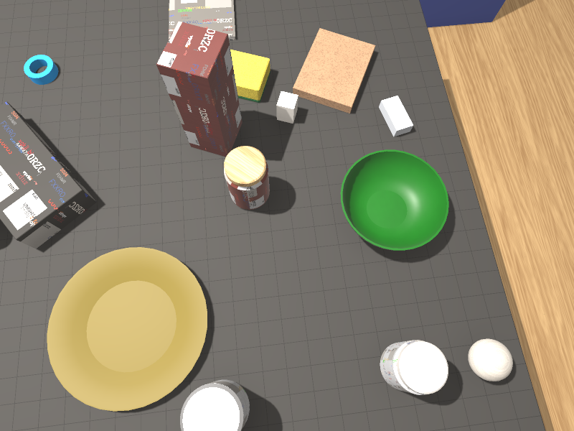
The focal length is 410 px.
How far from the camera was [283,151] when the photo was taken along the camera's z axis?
2.349 ft

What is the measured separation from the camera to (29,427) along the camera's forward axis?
56.8 centimetres

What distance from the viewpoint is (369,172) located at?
0.682m

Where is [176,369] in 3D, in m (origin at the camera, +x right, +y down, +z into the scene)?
(-0.157, 0.218, 0.582)

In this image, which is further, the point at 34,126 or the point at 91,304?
the point at 34,126

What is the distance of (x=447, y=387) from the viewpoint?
59.3cm

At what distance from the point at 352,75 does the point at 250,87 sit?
0.616ft

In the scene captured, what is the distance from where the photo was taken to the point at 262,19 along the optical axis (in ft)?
2.666

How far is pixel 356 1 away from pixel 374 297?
1.943ft

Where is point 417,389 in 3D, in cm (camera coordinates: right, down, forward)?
(15.9, 21.1, 49.8)

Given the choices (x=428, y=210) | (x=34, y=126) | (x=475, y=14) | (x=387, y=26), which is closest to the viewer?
(x=428, y=210)

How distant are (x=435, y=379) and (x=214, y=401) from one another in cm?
26.9

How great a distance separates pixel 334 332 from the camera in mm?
616

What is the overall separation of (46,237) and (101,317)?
0.160 meters

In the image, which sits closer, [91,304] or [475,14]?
[91,304]

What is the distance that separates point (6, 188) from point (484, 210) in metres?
1.509

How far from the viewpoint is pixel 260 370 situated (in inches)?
23.51

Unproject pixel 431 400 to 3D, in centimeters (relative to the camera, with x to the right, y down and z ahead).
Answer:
(20.7, 26.4, 58.7)

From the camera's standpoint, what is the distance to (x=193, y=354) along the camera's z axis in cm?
58.6

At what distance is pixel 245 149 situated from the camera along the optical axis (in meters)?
0.596

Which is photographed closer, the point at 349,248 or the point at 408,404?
the point at 408,404

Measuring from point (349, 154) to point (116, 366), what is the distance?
0.497 metres

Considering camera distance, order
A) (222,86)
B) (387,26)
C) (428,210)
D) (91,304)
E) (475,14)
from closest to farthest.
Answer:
(222,86), (91,304), (428,210), (387,26), (475,14)
